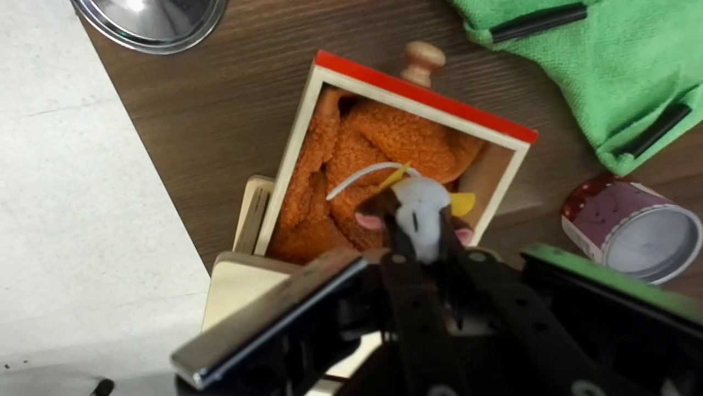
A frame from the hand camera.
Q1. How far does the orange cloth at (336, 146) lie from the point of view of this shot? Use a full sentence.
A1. The image puts the orange cloth at (336, 146) at a depth of 8.5 inches.

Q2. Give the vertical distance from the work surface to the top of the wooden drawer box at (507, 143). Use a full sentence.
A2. The top of the wooden drawer box at (507, 143) is 4.1 inches above the work surface.

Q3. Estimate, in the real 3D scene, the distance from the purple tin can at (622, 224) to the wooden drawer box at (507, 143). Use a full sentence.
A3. The estimated distance from the wooden drawer box at (507, 143) to the purple tin can at (622, 224) is 5.2 inches.

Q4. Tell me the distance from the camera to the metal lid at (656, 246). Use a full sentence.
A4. Seen from the camera, the metal lid at (656, 246) lies at a depth of 11.0 inches.

